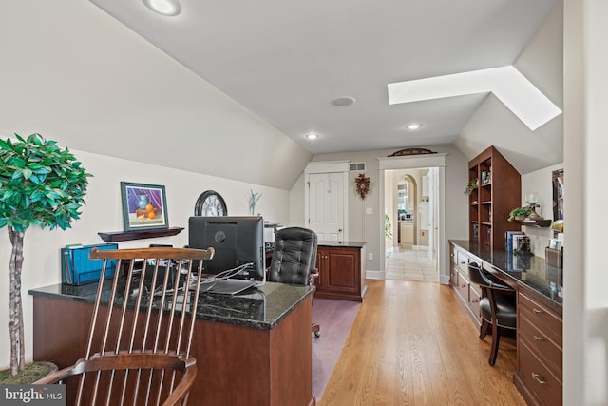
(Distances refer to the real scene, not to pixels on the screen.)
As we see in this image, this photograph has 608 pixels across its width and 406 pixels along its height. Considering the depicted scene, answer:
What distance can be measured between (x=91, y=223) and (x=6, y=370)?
999mm

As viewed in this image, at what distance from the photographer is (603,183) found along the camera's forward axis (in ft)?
4.05

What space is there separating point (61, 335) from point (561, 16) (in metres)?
3.56

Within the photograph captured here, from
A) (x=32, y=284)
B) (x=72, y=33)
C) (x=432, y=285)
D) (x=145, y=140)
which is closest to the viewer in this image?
(x=72, y=33)

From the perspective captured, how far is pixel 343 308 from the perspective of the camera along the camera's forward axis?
154 inches

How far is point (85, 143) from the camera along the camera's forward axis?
7.01 feet

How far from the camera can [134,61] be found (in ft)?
6.27

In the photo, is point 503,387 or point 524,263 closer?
point 503,387

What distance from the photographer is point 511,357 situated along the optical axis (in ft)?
8.57

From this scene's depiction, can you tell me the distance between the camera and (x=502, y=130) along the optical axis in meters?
3.16

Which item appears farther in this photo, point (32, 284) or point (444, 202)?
point (444, 202)

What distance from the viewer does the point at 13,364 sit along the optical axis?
160 centimetres

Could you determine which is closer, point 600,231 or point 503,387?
point 600,231

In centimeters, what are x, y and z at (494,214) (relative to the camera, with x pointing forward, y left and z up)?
(370, -251, -15)

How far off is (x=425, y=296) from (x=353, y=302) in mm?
1200

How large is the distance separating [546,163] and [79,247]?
169 inches

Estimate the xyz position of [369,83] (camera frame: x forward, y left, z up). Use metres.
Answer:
(2.61, -0.60, 1.11)

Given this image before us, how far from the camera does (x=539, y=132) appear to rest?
2.63m

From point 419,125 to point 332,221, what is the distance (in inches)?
101

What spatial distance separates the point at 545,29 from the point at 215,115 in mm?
2703

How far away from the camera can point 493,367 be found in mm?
2441

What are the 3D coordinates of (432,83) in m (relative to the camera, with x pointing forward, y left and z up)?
(2.98, -1.37, 1.27)

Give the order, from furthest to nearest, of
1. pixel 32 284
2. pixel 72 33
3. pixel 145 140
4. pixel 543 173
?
pixel 543 173
pixel 145 140
pixel 32 284
pixel 72 33
